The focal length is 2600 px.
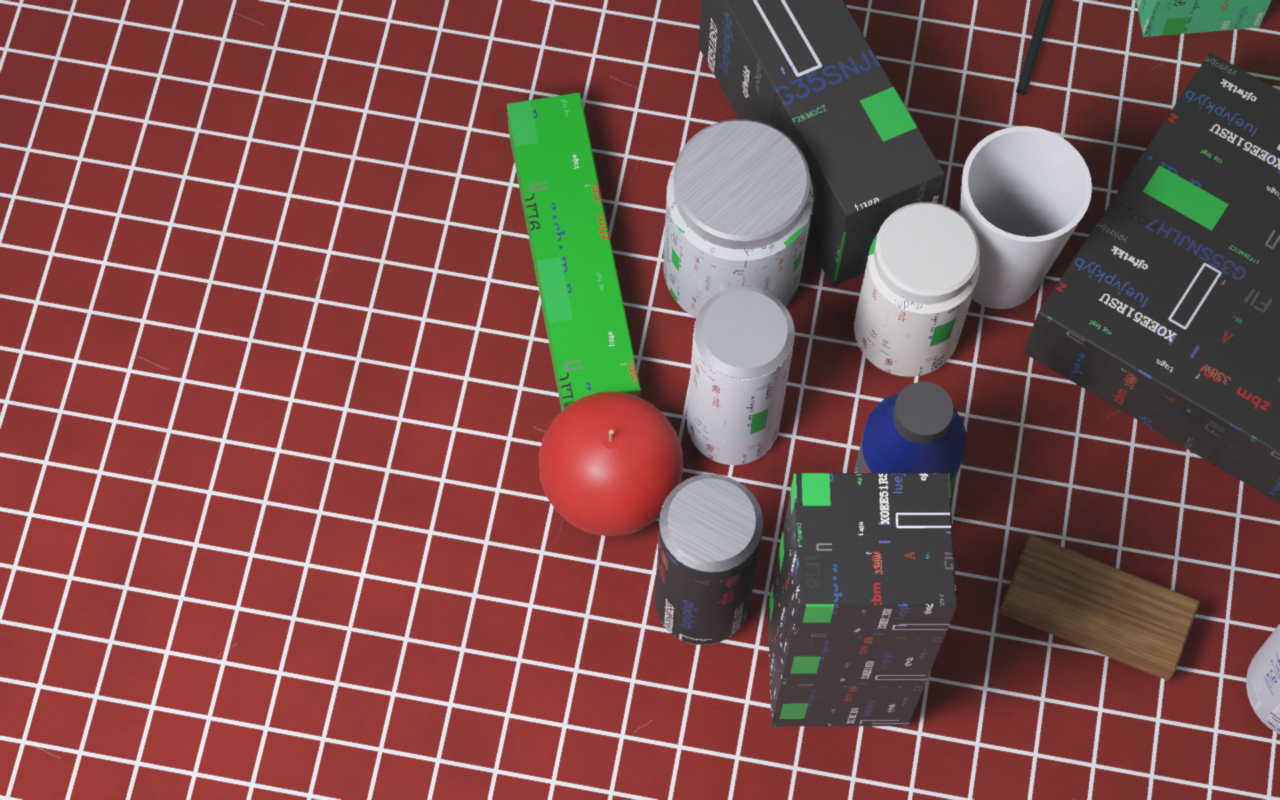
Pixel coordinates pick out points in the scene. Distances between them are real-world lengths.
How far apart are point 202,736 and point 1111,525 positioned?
520mm

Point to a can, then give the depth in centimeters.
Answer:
[707, 558], 131.6 centimeters

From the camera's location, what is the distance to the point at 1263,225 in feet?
4.848

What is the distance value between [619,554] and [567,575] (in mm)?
32

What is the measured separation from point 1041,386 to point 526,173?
0.322 metres

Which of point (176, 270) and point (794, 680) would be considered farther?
point (176, 270)

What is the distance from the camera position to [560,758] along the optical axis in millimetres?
1412

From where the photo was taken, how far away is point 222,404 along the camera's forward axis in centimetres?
148.9

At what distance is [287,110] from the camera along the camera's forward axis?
156.3 cm

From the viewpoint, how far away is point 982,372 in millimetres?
1503

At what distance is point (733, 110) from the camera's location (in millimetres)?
1567

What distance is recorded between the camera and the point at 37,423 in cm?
148.3

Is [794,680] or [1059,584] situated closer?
[794,680]

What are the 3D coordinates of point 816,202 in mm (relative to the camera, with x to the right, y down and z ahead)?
(101, -113, 1481)

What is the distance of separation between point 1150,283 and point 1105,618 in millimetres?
192

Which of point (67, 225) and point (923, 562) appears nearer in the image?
point (923, 562)

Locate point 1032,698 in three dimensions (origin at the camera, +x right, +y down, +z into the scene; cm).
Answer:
(21.6, 16.4, 142.9)

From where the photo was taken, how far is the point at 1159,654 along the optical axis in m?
1.417
